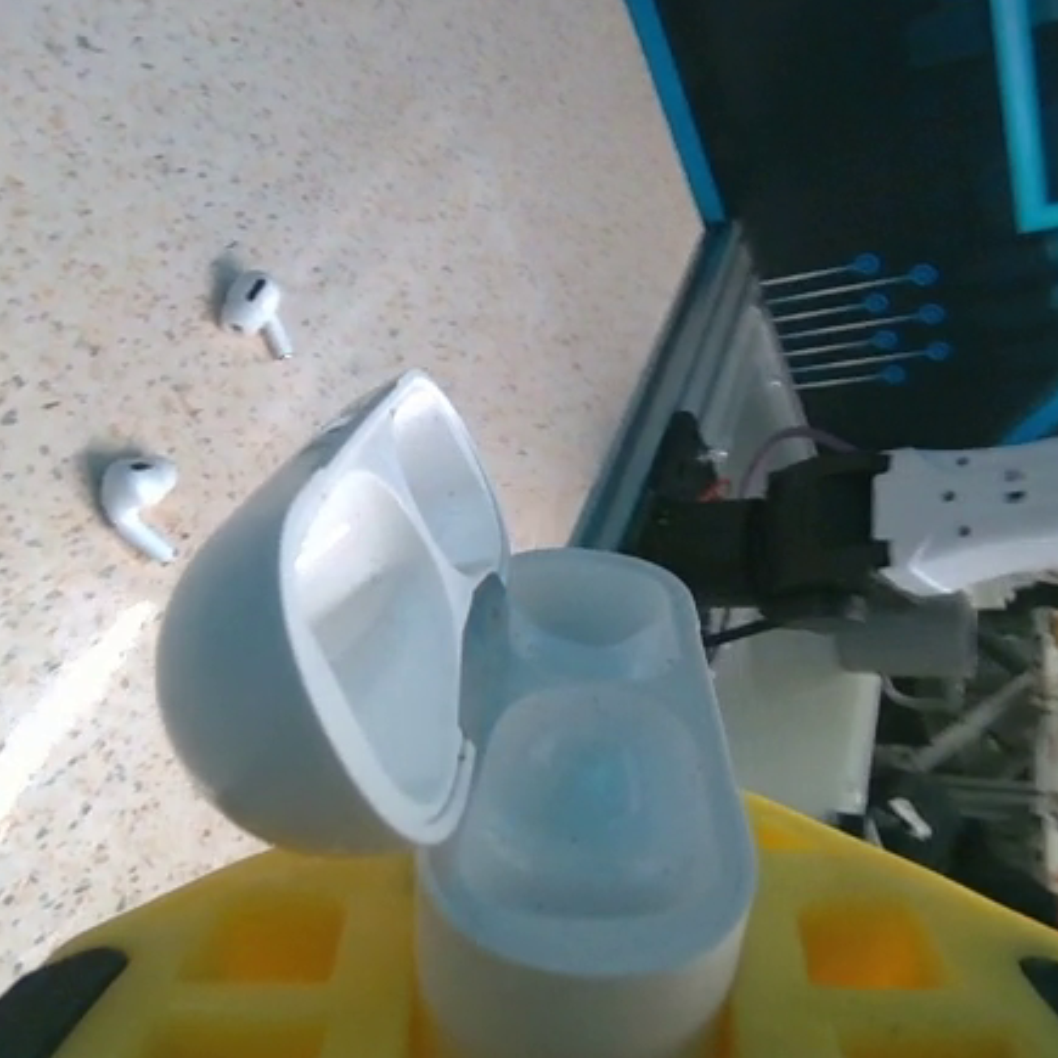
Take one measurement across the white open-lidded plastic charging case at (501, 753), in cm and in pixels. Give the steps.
Real size ≈ 4.0 cm
Edge pixels: (266, 484), (720, 1005)
Size in pixels = sqrt((720 - 266)^2 + (1005 - 484)^2) = 691 px
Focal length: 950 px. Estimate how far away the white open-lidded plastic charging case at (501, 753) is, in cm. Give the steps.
Depth = focal length * real size / size in pixels = 950 * 4.0 / 691 = 5.5 cm
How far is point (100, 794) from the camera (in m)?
0.26
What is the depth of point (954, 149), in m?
0.65
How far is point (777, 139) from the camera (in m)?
0.69
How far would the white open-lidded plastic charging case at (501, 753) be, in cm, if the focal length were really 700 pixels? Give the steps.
Depth = focal length * real size / size in pixels = 700 * 4.0 / 691 = 4.1 cm
